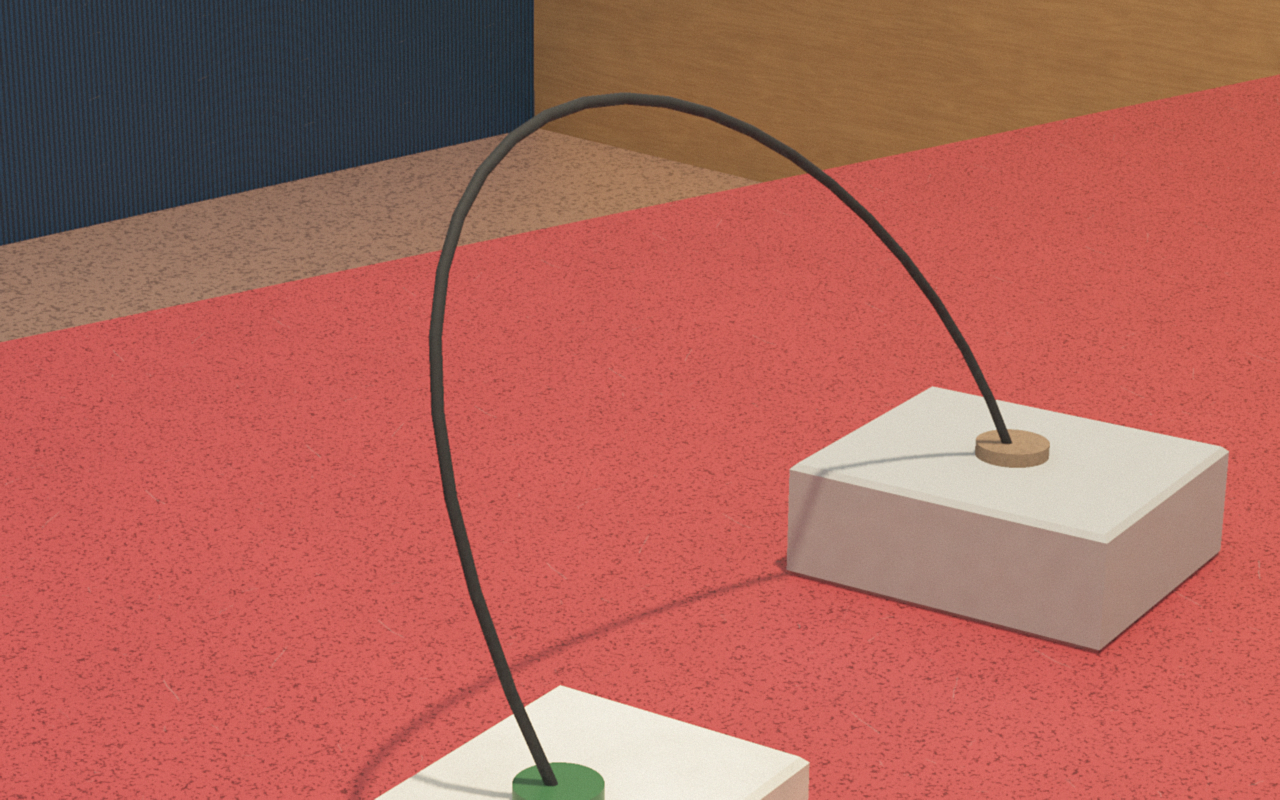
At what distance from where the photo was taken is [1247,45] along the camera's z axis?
3564mm

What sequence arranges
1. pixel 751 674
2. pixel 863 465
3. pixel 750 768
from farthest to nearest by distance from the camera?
pixel 863 465
pixel 751 674
pixel 750 768

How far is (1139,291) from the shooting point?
125.4cm

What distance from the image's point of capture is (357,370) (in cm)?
113.4

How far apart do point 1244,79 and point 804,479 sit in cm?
281.3

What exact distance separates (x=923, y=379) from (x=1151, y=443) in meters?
0.205

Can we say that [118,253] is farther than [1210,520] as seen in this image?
Yes

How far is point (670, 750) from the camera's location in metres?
0.740

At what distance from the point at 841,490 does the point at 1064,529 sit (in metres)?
0.082

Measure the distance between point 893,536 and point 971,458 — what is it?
45 mm

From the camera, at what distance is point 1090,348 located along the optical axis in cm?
117.1

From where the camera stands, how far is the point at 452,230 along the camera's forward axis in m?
0.690

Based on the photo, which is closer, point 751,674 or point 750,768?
point 750,768

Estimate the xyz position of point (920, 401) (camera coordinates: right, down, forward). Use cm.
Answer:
(10.3, 0.1, 97.5)

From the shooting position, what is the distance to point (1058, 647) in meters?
0.870

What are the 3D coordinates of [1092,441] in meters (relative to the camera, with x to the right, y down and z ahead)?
(0.160, 0.015, 0.936)

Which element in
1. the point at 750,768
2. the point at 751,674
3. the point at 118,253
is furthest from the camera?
the point at 118,253

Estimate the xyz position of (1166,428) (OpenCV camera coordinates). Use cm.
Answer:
(21.3, 1.2, 107.3)

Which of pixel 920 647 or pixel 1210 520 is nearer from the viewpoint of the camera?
pixel 920 647

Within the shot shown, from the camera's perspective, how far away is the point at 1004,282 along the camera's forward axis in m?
1.267

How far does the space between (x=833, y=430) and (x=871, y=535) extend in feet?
0.555

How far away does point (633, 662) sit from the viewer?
2.811 feet

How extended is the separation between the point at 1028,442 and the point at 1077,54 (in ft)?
9.600
